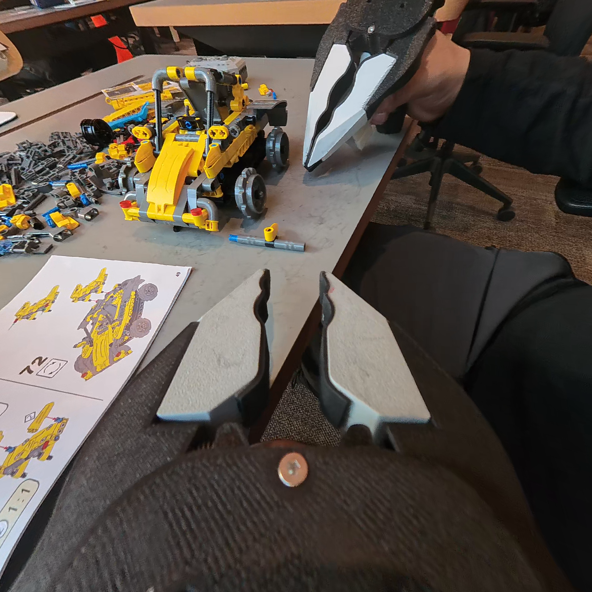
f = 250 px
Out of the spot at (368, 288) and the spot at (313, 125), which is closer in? The spot at (313, 125).
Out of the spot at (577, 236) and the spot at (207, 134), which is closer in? The spot at (207, 134).
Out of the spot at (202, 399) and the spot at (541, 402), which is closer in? The spot at (202, 399).
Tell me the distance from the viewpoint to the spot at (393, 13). 19.4cm.
